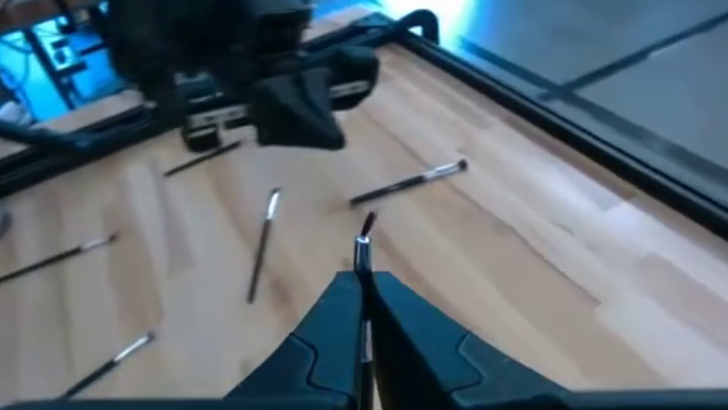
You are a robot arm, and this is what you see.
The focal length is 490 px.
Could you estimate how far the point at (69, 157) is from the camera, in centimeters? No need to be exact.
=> 63
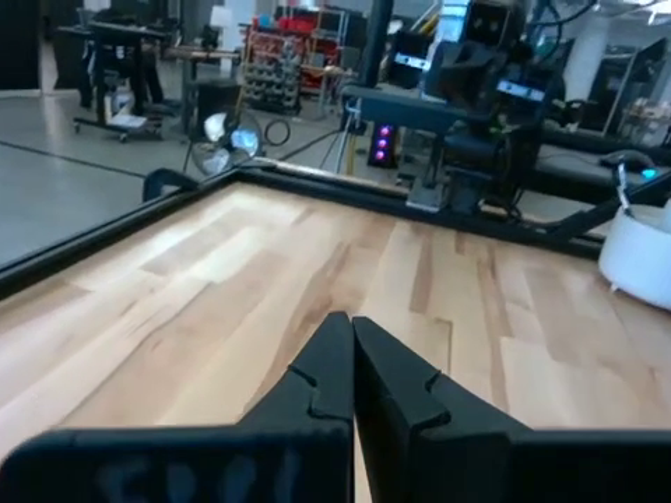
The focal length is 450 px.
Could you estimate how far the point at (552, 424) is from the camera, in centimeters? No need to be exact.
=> 33
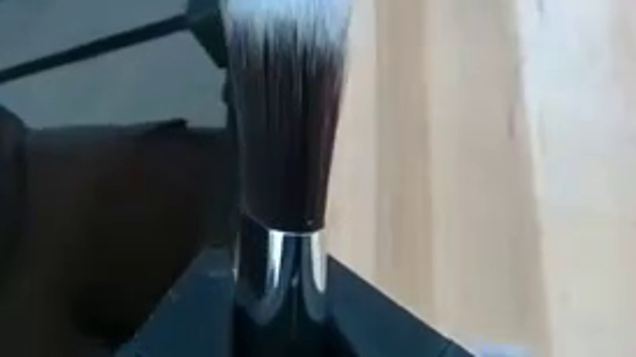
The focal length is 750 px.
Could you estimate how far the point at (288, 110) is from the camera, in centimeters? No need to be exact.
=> 8
